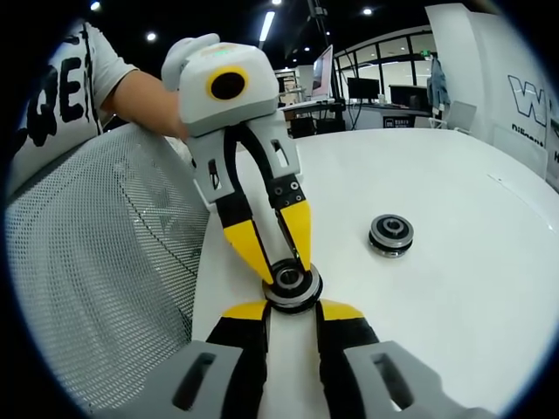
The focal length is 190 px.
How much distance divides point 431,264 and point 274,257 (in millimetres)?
147

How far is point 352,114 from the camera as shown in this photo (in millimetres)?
2055

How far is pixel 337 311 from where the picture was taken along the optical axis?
0.091 meters

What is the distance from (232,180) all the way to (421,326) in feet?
0.568

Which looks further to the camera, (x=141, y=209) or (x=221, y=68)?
(x=141, y=209)

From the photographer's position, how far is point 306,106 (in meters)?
0.623

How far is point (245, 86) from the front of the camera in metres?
0.092

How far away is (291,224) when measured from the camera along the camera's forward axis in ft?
0.411

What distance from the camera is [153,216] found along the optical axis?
170 mm

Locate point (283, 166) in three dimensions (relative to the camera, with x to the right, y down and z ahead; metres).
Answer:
(-0.003, -0.035, 0.132)

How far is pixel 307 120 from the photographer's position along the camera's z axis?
276.3cm

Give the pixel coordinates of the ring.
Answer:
[307,297]

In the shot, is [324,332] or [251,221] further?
[251,221]

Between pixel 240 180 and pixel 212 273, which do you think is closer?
pixel 212 273

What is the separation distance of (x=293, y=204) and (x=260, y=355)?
0.095 metres

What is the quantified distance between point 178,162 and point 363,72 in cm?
452.9

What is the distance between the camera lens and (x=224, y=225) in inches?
4.70

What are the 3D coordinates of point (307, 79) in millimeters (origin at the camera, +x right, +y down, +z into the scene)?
(546, -3662, 4049)
